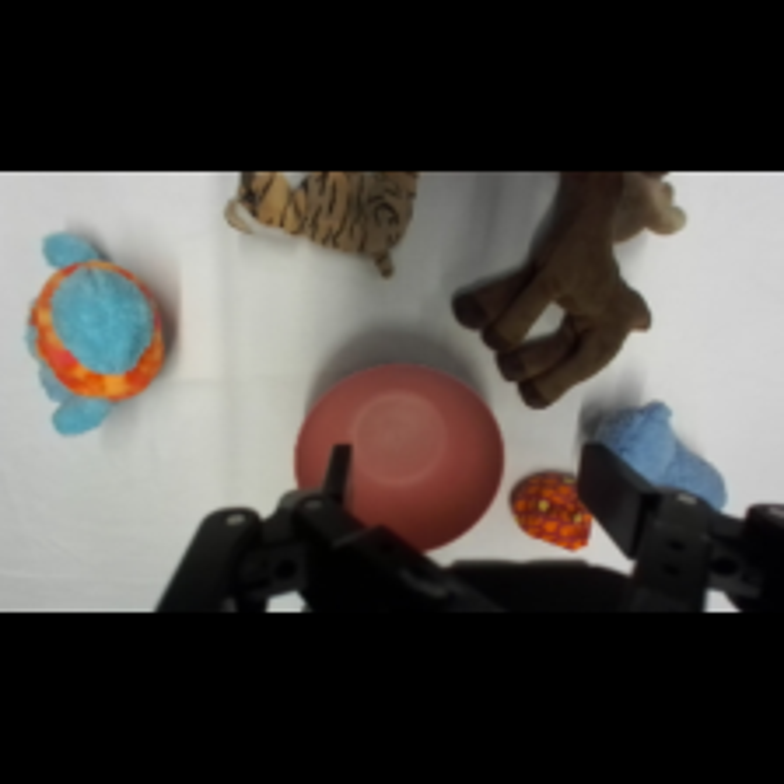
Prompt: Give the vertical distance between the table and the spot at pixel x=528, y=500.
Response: ~3.2 centimetres

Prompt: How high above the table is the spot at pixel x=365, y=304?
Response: ~0.0 centimetres

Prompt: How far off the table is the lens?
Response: ~38.5 centimetres

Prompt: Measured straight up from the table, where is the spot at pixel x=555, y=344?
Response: ~1.8 centimetres

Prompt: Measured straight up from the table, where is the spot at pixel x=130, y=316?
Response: ~7.7 centimetres

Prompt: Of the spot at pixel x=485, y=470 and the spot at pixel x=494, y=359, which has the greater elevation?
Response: the spot at pixel x=485, y=470

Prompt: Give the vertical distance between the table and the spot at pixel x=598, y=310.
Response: ~4.9 centimetres

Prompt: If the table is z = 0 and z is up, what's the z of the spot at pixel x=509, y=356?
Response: ~1.7 centimetres

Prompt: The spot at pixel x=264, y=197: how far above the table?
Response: ~4.6 centimetres

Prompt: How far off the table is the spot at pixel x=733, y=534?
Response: ~29.5 centimetres

